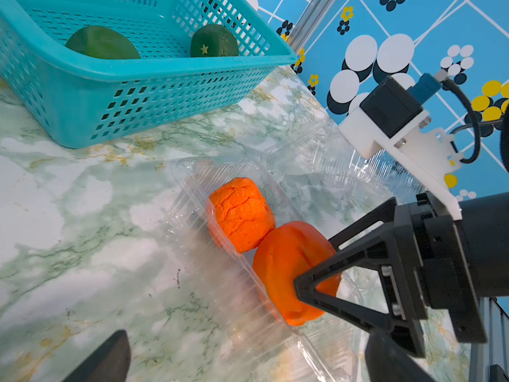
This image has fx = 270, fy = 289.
[request] If I drag the green fruit at column 96, row 41 straight toward the orange at column 295, row 247, which way does it move in the image, left or right? Return JSON.
[reply] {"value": "right"}
[request] If you swept your eyes up from the bottom edge of the picture, which of the green fruit at column 96, row 41 or the orange at column 295, row 247 would you come to first? Return JSON.
[reply] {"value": "the orange"}
[request] If a robot used the orange at column 295, row 247's position as its estimate of where the green fruit at column 96, row 41 is, which way would that estimate be off in the image, right or left? Return JSON.
[reply] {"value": "right"}
